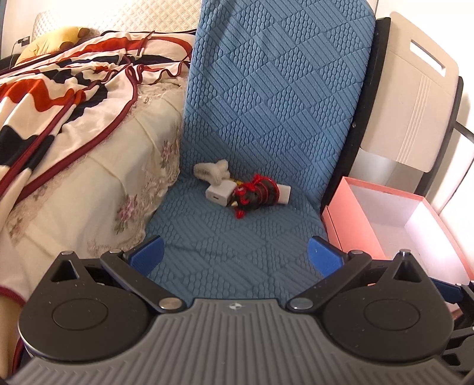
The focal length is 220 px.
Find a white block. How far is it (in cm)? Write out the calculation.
Location: (283, 194)
Edges: (283, 184), (283, 204)
Size in the image = 204 − 184 = 20 px
Physical size ≈ 4.8 cm
Distance from the camera = focal length × physical size ÷ size in the image = 220 × 4.8 ÷ 20 = 52.8 cm
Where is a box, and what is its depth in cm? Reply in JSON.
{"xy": [364, 225], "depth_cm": 35.6}
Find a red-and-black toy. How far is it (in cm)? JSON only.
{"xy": [258, 194], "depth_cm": 48.6}
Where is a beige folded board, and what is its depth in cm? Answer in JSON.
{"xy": [415, 95], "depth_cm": 37.4}
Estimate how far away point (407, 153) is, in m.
0.448
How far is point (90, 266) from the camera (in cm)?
7.6
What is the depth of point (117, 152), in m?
0.319
